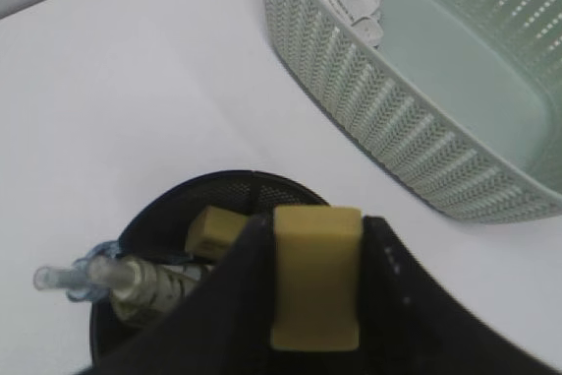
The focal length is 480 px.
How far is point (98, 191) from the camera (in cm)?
24.2
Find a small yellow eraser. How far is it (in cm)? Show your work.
Position in the image: (317, 237)
Endpoints: (315, 351), (318, 206)
Span in the image = sqrt((318 - 315)^2 + (351 - 206)^2) = 145 px
Actual span: about 3.5 cm
Distance from the camera = focal length * actual span / span in the image = 480 * 3.5 / 145 = 11.6 cm
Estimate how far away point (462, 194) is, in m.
0.230
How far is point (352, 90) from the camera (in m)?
0.234
